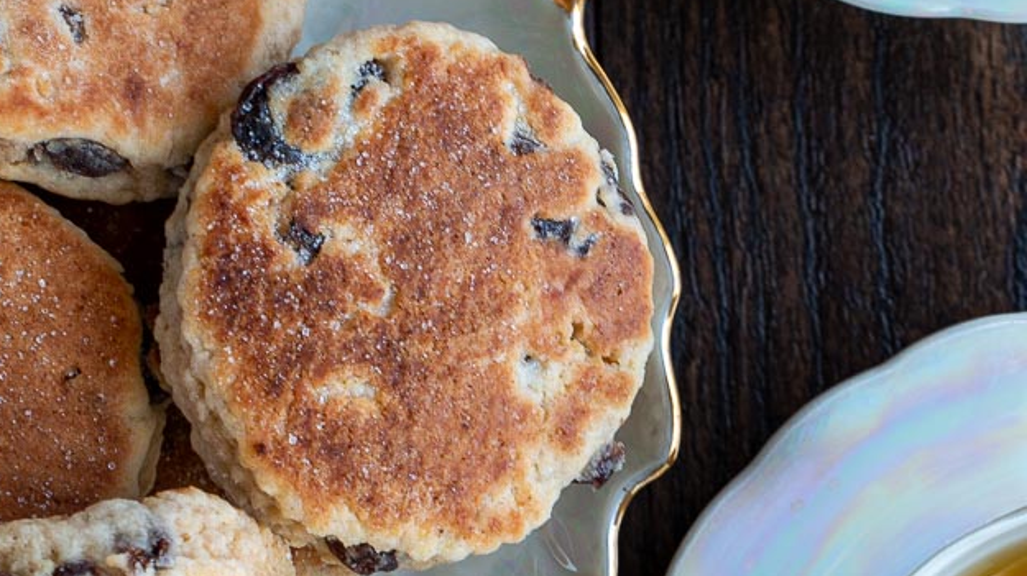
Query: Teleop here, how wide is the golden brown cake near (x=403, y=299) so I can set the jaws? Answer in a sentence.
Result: In reality, the golden brown cake near (x=403, y=299) is 6.9 centimetres wide.
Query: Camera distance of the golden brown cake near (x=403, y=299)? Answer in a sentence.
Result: Measured from the camera, the golden brown cake near (x=403, y=299) is 32.7 centimetres away.
